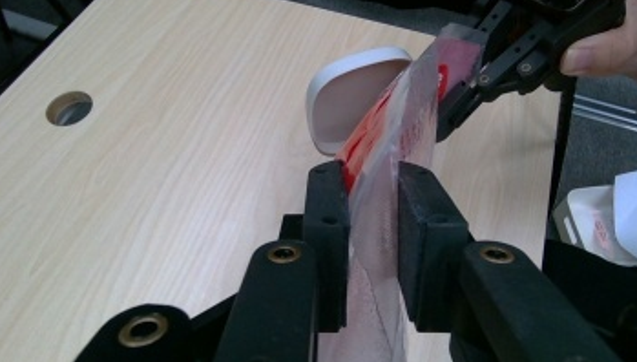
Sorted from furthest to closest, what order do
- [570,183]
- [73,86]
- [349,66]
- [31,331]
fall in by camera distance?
[570,183], [73,86], [31,331], [349,66]

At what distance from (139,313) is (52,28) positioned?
1.750 metres

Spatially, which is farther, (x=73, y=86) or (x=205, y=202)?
(x=73, y=86)

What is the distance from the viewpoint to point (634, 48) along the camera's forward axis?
217 mm

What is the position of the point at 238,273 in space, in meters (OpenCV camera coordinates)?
(-0.071, 0.082, 0.353)

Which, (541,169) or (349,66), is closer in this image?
(349,66)

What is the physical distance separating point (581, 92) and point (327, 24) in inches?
43.85

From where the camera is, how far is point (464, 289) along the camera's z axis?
0.247 ft

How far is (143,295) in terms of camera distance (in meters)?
0.347

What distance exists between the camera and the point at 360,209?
97mm

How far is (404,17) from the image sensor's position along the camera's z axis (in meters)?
1.392

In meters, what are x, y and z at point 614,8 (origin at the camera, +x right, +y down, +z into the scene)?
(0.150, -0.088, 0.194)

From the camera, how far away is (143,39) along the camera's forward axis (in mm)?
508

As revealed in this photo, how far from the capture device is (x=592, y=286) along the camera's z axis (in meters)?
0.410

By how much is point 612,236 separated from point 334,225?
3.623ft

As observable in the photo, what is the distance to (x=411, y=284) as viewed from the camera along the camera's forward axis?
0.088 meters

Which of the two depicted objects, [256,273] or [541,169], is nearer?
[256,273]

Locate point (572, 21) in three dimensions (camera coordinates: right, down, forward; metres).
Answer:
(0.138, -0.087, 0.210)

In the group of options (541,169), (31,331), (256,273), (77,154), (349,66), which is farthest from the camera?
(77,154)

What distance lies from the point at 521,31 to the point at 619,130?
1.238 m

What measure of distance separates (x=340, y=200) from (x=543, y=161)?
0.382 metres

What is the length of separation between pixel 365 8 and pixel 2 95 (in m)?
1.213

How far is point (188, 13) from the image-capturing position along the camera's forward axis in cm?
53.0
